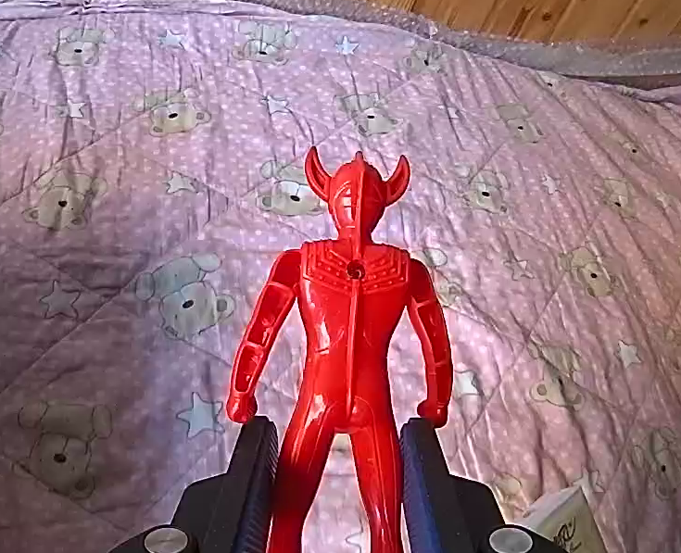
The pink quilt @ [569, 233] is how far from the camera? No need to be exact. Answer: 503 millimetres
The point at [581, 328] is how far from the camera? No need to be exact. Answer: 447 millimetres
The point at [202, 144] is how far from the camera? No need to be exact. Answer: 435 millimetres
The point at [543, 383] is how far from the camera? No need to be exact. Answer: 401 millimetres
